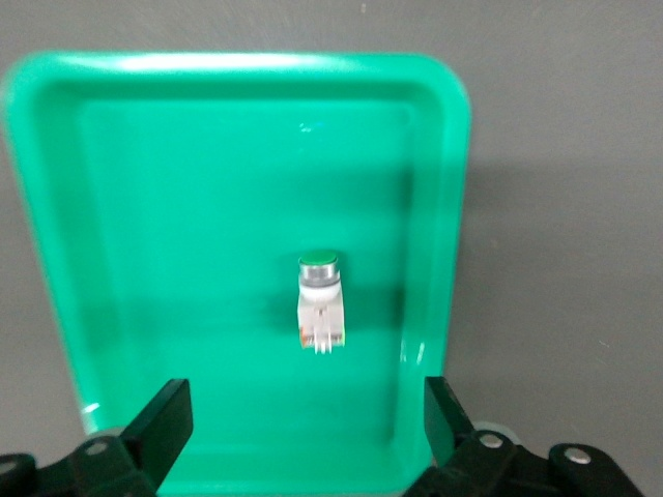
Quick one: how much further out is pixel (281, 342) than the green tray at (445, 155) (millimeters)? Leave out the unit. 73
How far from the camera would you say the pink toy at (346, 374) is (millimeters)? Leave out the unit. No pink toy in view.
